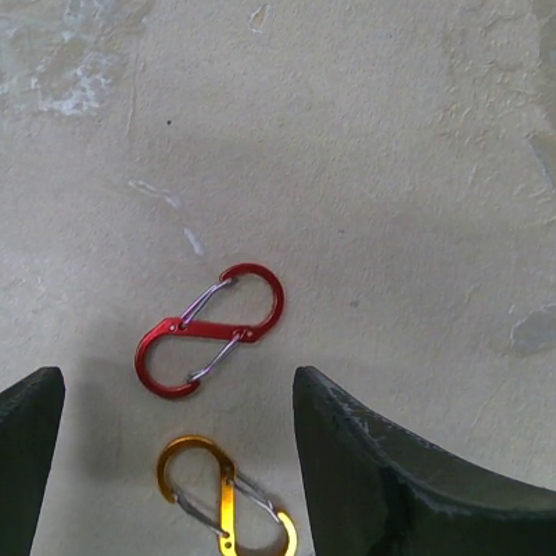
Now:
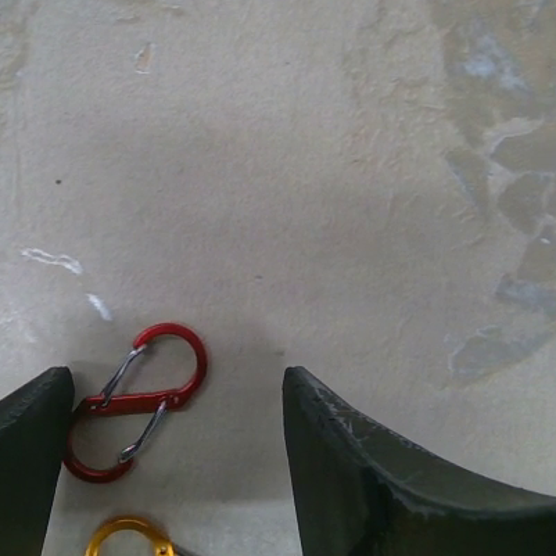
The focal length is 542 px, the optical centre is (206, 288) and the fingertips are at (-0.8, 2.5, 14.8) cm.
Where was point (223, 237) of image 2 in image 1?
[314, 191]
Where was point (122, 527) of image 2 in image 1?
[190, 444]
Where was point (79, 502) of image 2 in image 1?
[152, 415]
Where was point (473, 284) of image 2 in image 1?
[542, 263]
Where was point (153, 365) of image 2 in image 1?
[233, 299]
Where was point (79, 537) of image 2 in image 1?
[150, 447]
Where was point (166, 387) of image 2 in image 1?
[242, 322]
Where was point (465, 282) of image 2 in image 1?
[535, 259]
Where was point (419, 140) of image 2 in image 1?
[506, 121]
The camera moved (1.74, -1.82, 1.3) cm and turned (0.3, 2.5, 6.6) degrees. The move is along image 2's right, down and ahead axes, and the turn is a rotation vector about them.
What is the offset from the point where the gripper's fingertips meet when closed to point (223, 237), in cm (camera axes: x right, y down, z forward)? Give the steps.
Match in image 1: (314, 191)
Lens distortion: small
Without the rotation = (314, 191) rotated by (-0.3, -2.5, -6.6) degrees = (278, 184)
Disparity in x = 278 - 223 = 55 px
Pixels from centre = 278 - 206 = 72 px
Depth = (focal length * move right - pixels from centre * move ahead) / disparity = (542 * 1.74 - 72 * 1.3) / 55 = (943.08 - 93.6) / 55 = 849.48 / 55 = 15.4 cm
Right of the camera = (x - centre x) * depth / focal length = (223 - 206) * 15.4 / 542 = 0.5 cm
Down from the camera = (y - centre y) * depth / focal length = (237 - 288) * 15.4 / 542 = -1.4 cm
From the fingertips = (right, down, depth) - fingertips = (0.5, -1.4, 15.4) - (-0.8, 2.5, 14.8) = (1.3, -3.9, 0.6) cm
Is that point where the fingertips would close? no
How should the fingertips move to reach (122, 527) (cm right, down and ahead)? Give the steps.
Match in image 1: (190, 444)
Lens distortion: small
Without the rotation = (190, 444) rotated by (-0.3, -2.5, -6.6) degrees = (185, 449)
Disparity in y = 449 - 527 = -78 px
Pixels from centre = 449 - 288 = 161 px
Depth = (focal length * move down - pixels from centre * move ahead) / disparity = (542 * (-1.82) - 161 * 1.3) / (-78) = (-986.44 - 209.3) / (-78) = -1195.74 / (-78) = 15.3 cm
Right of the camera = (x - centre x) * depth / focal length = (122 - 206) * 15.3 / 542 = -2.4 cm
Down from the camera = (y - centre y) * depth / focal length = (527 - 288) * 15.3 / 542 = 6.7 cm
From the fingertips = (right, down, depth) - fingertips = (-2.4, 6.7, 15.3) - (-0.8, 2.5, 14.8) = (-1.6, 4.2, 0.5) cm
Is that point where the fingertips would close? no
